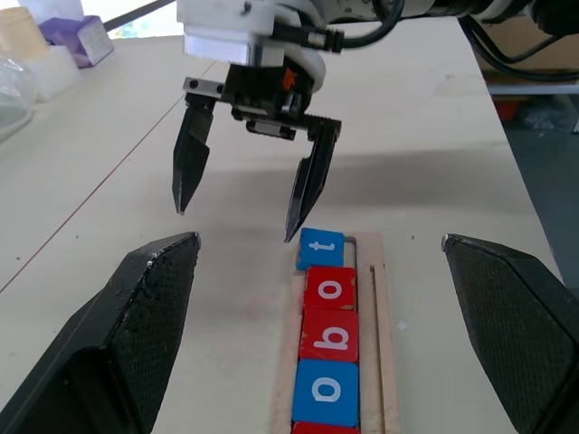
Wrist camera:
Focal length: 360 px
Judging by eye, the wooden tray is 8 in from the camera.
The depth of the letter blocks is 8 in.
